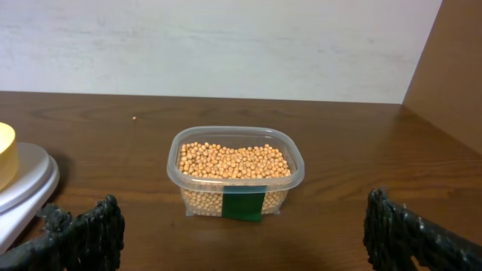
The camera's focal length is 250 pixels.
Q: How far off is the white scale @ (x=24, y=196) from whoever took this picture (cm)? A rough figure will do. Write numbers in words.
A: Twenty-six centimetres.
Q: right of the claw: the white scale? (yes/no)
A: No.
